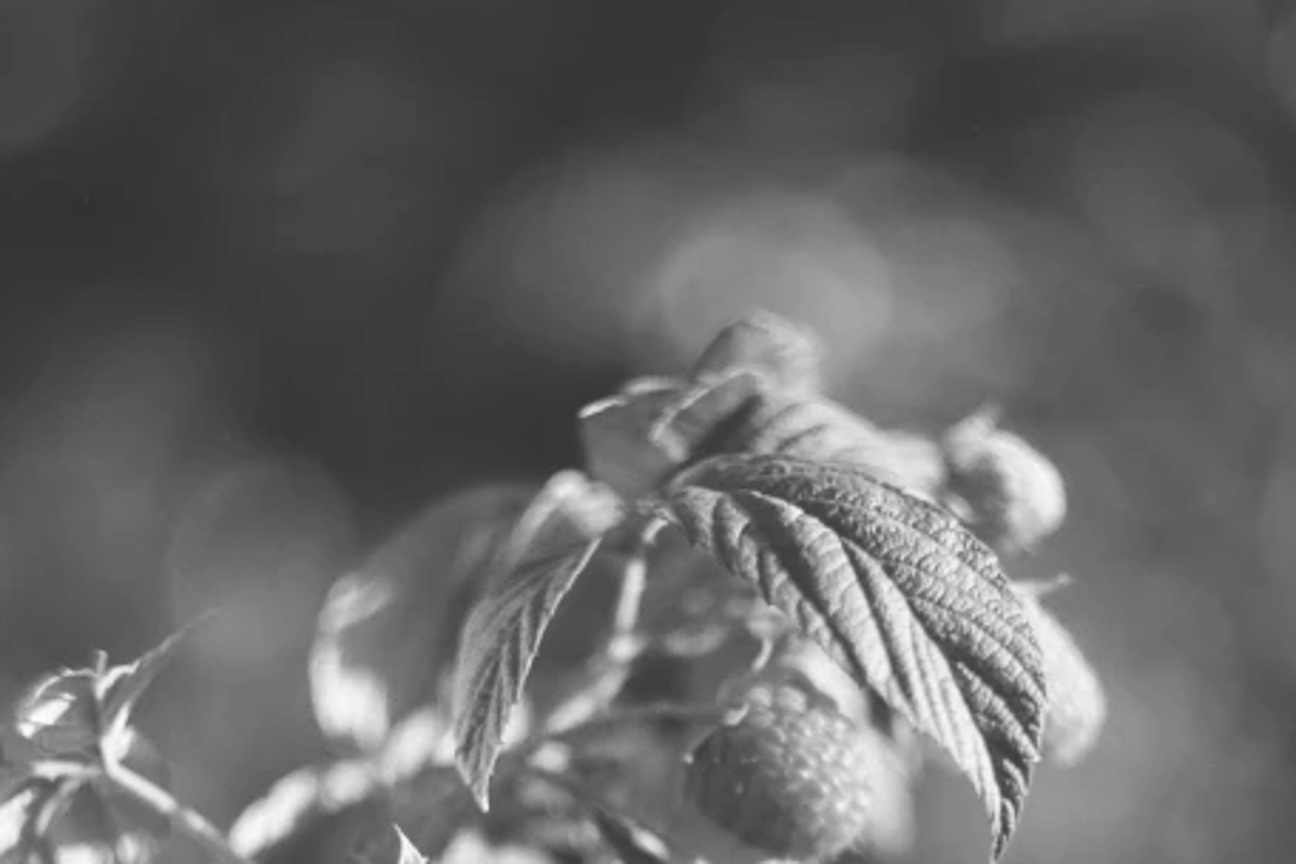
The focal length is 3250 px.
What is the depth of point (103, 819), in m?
0.296
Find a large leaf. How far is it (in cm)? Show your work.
Pixel: (885, 603)
Edge pixels: (711, 459), (1038, 740)
Apparent span = √((1038 - 711)² + (740 - 459)²) = 431 px
Real span ≈ 3.5 cm
Depth = focal length · real span / apparent span = 3250 · 3.5 / 431 = 26.4 cm
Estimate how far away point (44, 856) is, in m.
0.290
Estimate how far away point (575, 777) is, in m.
0.306
